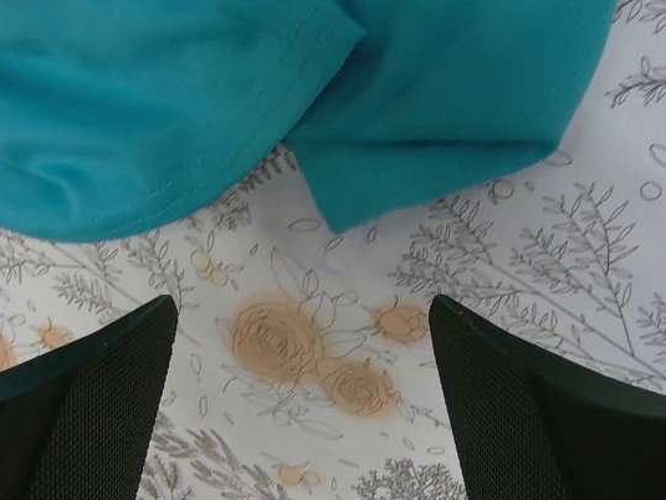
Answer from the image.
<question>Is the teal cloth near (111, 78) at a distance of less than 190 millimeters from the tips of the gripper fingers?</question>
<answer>Yep</answer>
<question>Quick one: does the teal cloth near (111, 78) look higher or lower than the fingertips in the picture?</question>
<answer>Higher</answer>
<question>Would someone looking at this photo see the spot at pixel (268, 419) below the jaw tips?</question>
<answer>Yep</answer>
